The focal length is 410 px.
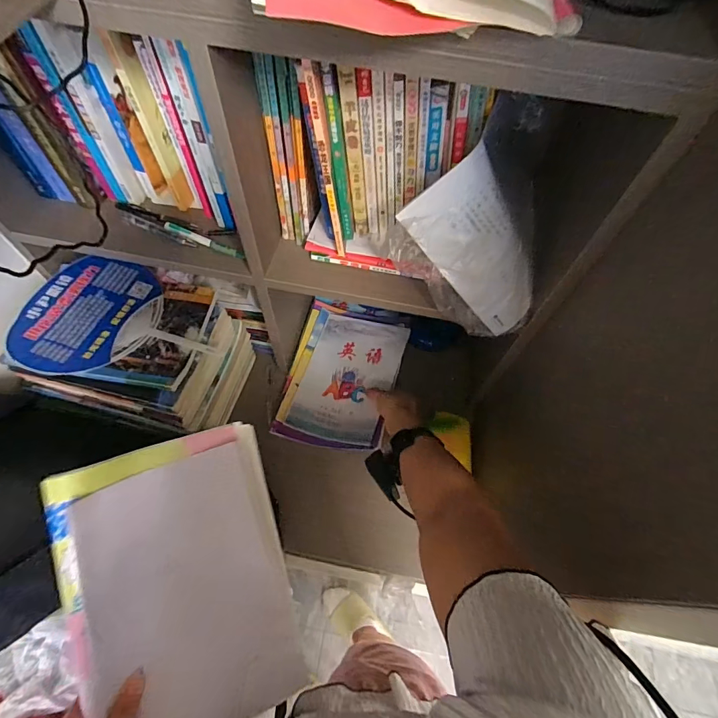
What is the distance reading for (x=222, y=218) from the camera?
58.3cm

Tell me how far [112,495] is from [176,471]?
6.2cm

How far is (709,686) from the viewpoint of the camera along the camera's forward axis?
1.311m

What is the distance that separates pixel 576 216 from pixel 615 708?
1.414ft

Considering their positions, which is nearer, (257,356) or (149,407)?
(149,407)

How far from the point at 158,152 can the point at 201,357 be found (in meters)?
0.283

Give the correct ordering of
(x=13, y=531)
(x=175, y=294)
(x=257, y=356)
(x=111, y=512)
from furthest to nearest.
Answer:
(x=257, y=356) > (x=175, y=294) > (x=13, y=531) > (x=111, y=512)

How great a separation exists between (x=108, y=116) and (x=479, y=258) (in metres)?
0.491

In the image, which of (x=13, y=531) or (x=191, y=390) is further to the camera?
(x=191, y=390)

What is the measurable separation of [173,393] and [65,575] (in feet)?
0.827

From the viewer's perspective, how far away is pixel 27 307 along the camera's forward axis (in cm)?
61.4

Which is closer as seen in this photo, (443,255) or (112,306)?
(443,255)

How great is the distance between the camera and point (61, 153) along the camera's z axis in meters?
0.536

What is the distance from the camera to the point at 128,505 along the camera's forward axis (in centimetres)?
41.2

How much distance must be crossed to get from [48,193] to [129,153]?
0.157 metres

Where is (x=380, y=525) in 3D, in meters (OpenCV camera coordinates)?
(0.037, 0.284, 0.692)

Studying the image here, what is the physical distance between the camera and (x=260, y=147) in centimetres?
46.1

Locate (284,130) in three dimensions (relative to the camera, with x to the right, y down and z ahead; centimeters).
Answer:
(-8.2, -24.9, 44.3)

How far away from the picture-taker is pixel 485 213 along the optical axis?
43.5 centimetres

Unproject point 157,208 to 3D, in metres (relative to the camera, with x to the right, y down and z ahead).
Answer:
(-0.311, -0.232, 0.626)

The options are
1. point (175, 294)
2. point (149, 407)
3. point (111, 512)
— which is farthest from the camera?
point (175, 294)

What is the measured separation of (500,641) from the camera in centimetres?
23.4

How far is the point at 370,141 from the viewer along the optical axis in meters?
0.454
